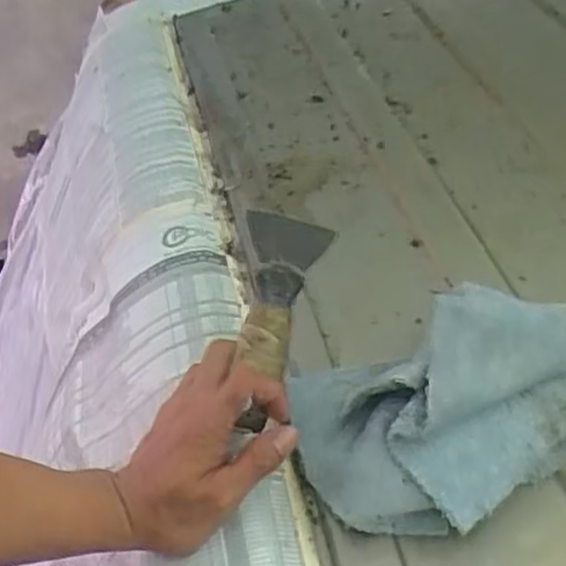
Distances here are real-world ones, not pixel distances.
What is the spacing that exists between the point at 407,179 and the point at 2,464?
0.444m

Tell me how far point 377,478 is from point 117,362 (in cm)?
26.4

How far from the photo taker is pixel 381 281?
619 millimetres

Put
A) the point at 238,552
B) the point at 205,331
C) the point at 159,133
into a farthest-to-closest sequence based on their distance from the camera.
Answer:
the point at 159,133 → the point at 205,331 → the point at 238,552

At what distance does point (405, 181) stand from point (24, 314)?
0.639 meters

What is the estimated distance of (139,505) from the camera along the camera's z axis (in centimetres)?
45.0

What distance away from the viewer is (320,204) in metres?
0.700

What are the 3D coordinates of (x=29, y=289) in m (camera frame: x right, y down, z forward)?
(-0.361, 0.009, 1.065)

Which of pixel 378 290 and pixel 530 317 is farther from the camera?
pixel 378 290

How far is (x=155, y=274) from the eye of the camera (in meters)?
0.646

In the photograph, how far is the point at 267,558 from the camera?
0.446m

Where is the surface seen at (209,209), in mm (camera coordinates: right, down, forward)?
(-70, -69, 711)

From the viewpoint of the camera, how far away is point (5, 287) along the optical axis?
1240 mm

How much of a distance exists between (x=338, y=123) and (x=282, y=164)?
3.42 inches

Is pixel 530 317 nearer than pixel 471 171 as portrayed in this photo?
Yes

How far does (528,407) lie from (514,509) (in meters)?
0.064

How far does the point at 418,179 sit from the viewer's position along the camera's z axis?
2.334 ft

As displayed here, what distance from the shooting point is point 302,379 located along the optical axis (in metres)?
0.537

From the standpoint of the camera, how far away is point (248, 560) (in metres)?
0.448

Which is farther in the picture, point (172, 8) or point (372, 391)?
point (172, 8)

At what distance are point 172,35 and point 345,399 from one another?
0.670 m

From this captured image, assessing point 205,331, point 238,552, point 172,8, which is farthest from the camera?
point 172,8

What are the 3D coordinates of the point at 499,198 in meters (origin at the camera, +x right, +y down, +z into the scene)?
(0.199, -0.077, 0.696)
